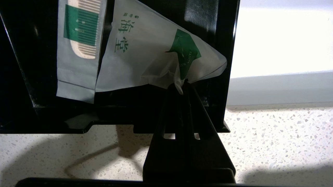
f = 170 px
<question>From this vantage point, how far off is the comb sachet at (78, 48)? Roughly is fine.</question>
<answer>16 centimetres</answer>
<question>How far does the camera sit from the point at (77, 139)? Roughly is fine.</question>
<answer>21 centimetres</answer>
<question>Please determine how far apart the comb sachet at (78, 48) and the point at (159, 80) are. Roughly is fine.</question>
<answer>8 centimetres</answer>
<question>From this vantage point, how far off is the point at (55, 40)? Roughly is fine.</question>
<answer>16 centimetres</answer>
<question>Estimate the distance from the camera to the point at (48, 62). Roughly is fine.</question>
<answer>17 centimetres</answer>
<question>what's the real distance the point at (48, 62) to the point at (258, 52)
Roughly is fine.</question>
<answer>21 centimetres</answer>
